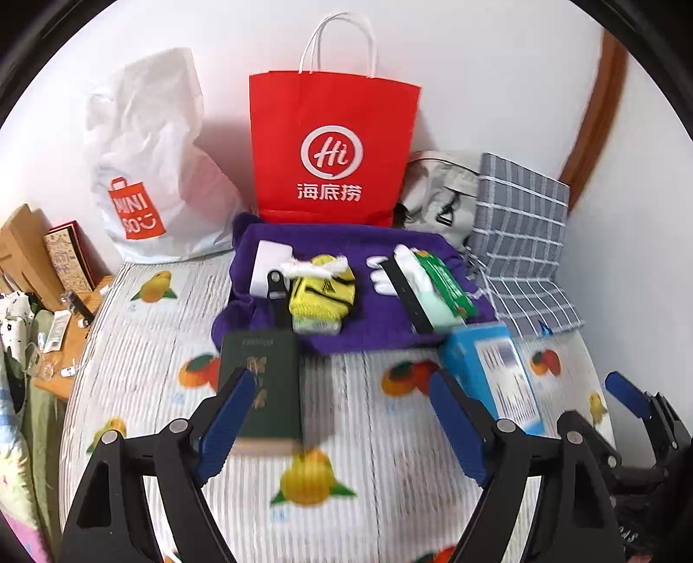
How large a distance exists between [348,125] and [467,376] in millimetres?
347

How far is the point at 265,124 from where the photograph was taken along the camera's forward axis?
29.1 centimetres

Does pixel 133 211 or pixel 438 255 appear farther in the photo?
pixel 438 255

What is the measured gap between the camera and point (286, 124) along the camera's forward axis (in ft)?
0.966

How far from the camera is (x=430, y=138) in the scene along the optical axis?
16.78 inches

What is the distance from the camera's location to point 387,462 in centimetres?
24.4

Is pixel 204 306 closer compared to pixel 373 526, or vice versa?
pixel 373 526

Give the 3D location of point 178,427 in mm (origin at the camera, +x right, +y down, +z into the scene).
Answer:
(-53, 41, 66)

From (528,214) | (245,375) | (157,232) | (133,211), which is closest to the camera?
(245,375)

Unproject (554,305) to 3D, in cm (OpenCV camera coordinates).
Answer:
(40.7, 1.0, 39.2)

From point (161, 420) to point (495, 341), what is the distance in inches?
16.07

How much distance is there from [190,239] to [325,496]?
1.243 feet

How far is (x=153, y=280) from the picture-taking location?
351 mm

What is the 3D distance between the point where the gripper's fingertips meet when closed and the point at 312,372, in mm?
181

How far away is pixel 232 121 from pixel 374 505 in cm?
58.0

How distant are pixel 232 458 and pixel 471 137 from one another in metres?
0.652

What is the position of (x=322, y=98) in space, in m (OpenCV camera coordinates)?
(-0.026, -0.261, 0.269)

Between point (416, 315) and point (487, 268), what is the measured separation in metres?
0.186

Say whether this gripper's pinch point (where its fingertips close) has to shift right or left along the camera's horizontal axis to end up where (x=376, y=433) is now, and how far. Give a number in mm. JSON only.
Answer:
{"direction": "right", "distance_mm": 37}

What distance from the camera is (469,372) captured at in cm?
26.0

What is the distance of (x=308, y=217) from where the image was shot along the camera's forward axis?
1.372ft

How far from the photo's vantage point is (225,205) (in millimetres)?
360

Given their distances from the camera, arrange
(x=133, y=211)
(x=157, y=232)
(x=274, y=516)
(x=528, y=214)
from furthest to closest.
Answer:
(x=528, y=214) > (x=157, y=232) > (x=133, y=211) > (x=274, y=516)

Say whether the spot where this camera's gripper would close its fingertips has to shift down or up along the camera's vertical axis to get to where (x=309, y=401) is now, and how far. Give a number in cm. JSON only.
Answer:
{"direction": "down", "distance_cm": 7.7}

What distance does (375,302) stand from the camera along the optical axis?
371 millimetres

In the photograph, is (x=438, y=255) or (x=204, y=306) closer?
(x=204, y=306)

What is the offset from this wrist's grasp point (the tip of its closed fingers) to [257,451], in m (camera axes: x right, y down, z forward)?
(-0.071, 0.093, 0.060)
